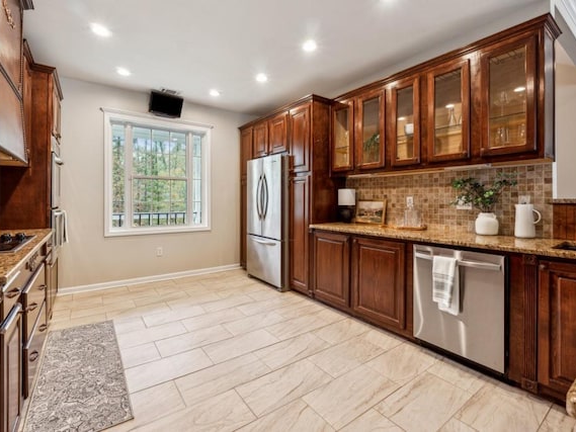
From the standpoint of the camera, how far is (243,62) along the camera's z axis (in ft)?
10.8

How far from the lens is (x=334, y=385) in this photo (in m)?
1.98

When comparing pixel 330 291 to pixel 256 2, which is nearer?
pixel 256 2

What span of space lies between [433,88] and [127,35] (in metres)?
2.86

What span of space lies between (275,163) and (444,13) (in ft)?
7.55

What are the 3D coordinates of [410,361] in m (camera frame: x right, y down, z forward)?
(0.93, 1.11, 2.29)

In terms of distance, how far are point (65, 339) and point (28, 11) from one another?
2754mm

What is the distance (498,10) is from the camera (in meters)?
2.40

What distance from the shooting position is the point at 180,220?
186 inches

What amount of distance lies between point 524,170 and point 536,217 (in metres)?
0.39

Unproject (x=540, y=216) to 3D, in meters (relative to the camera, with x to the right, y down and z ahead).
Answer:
(1.97, 0.00, 2.37)

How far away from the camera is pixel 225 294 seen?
12.4 ft

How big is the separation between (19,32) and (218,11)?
1415mm

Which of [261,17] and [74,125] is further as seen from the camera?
[74,125]

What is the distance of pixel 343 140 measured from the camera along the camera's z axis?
3630mm

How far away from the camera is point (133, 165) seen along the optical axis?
4259 millimetres

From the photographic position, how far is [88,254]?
12.6ft

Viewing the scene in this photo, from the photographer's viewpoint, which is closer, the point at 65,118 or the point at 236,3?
the point at 236,3

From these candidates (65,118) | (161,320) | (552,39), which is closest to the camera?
(552,39)

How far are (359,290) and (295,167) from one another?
175cm

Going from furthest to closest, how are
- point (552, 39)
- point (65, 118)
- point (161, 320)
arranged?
point (65, 118) > point (161, 320) > point (552, 39)

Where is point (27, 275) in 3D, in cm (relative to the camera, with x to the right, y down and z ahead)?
(-153, 35, 172)

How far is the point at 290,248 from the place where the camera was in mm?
3966
